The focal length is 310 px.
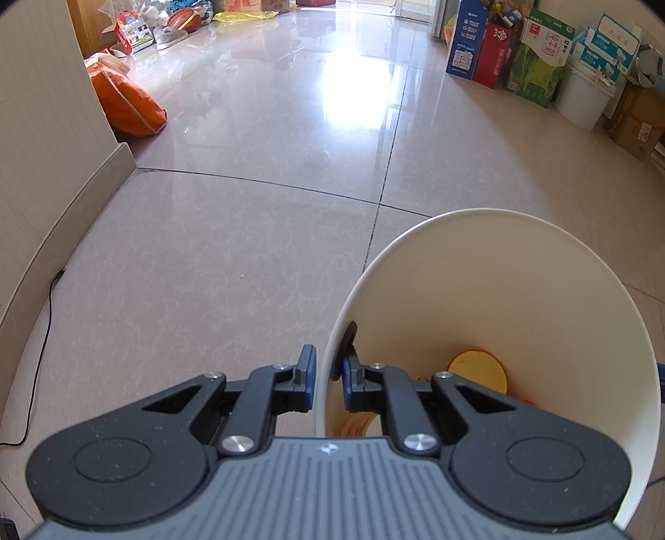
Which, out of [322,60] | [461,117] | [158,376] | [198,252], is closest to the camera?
[158,376]

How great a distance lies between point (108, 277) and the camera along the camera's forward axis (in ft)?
1.230

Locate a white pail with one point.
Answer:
(582,96)

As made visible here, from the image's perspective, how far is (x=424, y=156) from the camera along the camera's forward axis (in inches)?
20.11

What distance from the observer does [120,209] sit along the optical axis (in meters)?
0.444

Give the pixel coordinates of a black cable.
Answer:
(44, 344)

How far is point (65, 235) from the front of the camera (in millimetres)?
376

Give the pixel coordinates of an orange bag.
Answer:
(125,104)

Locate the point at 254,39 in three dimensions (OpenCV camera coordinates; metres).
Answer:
(-0.302, -0.997, 0.954)

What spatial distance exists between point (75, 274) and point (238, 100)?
526 millimetres

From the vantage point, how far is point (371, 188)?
0.461 metres

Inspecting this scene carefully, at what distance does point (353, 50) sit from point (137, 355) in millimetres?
1071

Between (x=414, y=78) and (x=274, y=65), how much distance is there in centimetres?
40.9

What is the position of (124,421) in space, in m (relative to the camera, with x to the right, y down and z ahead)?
(-0.052, 0.036, 0.061)

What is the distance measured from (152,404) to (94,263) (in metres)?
0.452

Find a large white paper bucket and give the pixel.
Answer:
[540,291]

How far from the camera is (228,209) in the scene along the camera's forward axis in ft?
1.428

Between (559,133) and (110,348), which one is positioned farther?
(559,133)

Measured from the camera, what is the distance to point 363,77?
693 millimetres

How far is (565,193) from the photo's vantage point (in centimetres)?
49.6

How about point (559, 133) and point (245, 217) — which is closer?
point (245, 217)
